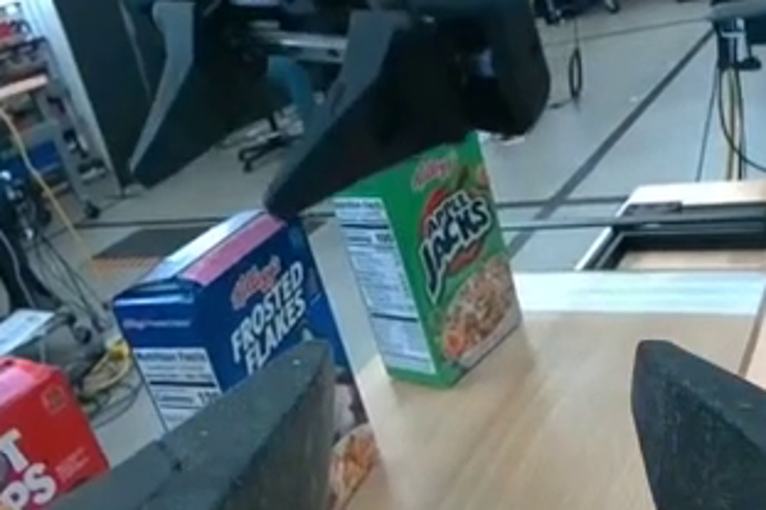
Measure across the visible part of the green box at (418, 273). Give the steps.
Actual span ≈ 8.1 cm
Edges: (362, 290), (506, 247)
Apparent span = √((506 − 362)² + (290 − 247)²) = 150 px
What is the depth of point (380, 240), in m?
0.383
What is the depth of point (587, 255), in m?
0.819
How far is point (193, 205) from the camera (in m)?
4.703
